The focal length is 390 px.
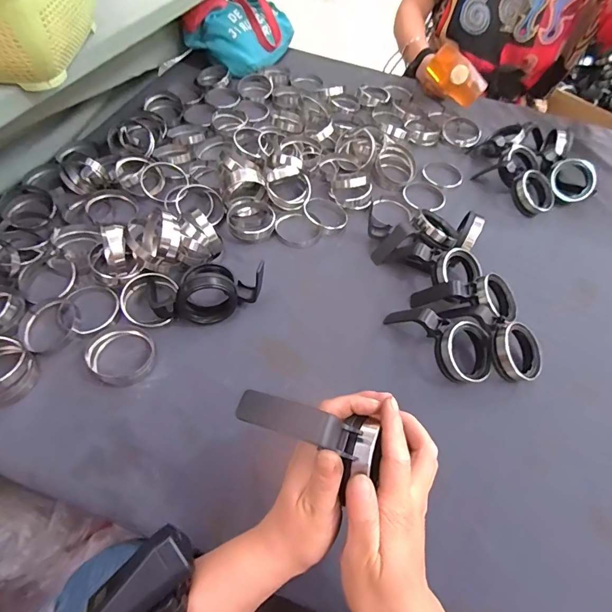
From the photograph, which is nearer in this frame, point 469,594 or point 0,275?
point 469,594

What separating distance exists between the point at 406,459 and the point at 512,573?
9.58 inches

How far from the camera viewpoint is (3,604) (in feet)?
2.18

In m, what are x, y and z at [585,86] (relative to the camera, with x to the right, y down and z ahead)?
(0.830, -0.653, 1.158)

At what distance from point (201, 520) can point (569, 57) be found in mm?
1154

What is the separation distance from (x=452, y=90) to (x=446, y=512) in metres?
0.70

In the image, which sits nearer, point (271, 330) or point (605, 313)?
point (271, 330)

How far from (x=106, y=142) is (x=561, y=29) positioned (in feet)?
3.12

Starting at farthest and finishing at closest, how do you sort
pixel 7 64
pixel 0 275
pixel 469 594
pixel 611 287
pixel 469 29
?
pixel 469 29, pixel 611 287, pixel 0 275, pixel 7 64, pixel 469 594

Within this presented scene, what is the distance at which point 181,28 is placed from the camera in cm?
81.2

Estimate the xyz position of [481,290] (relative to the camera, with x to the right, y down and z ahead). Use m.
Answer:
(0.227, -0.020, 0.504)

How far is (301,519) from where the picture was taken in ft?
0.86

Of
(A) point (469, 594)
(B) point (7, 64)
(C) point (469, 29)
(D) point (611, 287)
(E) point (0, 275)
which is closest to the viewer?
(A) point (469, 594)

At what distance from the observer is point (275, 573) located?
0.27 m

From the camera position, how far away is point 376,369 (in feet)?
1.60

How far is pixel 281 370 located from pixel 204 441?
0.12 metres

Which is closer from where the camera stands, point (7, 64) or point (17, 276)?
point (7, 64)

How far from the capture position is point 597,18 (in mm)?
810

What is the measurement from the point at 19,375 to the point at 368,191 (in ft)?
1.72

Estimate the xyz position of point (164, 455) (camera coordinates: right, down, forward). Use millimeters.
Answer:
(-151, 160, 415)

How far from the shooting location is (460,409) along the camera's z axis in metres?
0.46

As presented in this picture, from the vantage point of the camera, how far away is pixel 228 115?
70.7cm

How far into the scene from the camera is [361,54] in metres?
2.12
